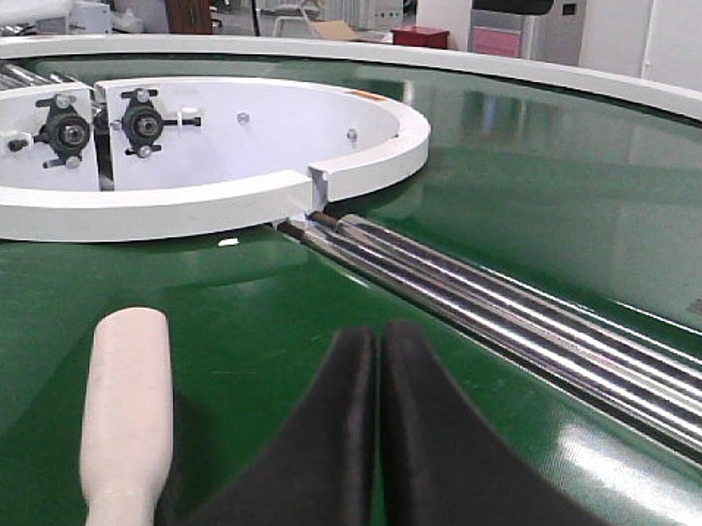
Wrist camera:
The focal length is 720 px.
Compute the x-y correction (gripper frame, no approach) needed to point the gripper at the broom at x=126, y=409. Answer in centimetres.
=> Move the gripper 11 centimetres left and 14 centimetres down.
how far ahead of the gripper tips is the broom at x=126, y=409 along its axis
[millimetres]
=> The broom at x=126, y=409 is 168 millimetres ahead.
